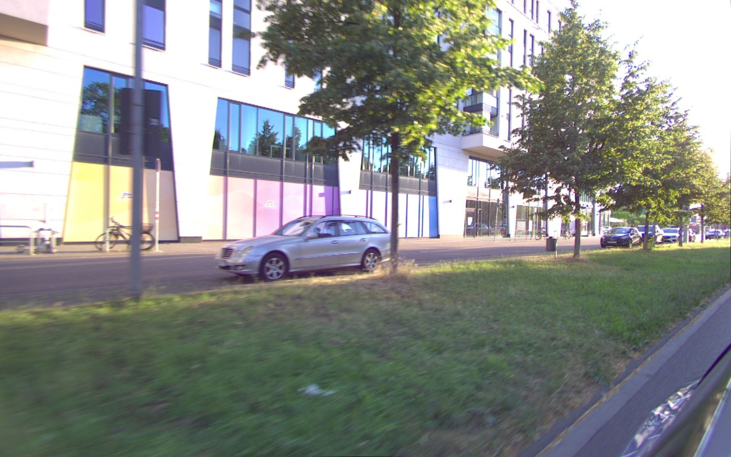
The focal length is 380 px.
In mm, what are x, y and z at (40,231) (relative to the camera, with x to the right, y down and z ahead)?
(-10403, 230, 12264)

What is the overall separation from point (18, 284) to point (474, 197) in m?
30.8

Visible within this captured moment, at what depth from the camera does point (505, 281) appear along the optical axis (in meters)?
8.28

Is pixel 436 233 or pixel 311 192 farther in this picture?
pixel 436 233

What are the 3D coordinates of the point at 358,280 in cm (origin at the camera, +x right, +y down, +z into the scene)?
(-6, 112, 779)

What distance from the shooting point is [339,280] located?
25.1 feet

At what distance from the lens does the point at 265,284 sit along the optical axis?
6.97 m

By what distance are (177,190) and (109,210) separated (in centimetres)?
274

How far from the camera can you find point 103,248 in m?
13.0

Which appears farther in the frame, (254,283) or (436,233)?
(436,233)

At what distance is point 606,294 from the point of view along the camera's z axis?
6711 mm

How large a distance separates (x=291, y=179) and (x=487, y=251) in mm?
11113

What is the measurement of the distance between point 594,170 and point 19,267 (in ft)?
55.0

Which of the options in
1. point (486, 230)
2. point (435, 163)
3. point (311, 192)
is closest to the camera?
point (311, 192)

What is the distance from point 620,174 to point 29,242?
21.0 m

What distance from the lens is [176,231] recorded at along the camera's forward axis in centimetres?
1741

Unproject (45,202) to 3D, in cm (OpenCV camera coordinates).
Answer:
(-1189, -78, 1426)

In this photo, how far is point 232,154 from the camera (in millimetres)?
19042

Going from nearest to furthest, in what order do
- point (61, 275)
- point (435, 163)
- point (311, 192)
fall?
1. point (61, 275)
2. point (311, 192)
3. point (435, 163)

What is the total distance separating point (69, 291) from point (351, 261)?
575cm

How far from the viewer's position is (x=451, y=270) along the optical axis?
30.5ft

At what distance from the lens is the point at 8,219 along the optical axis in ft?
44.6

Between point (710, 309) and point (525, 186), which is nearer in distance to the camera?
point (710, 309)
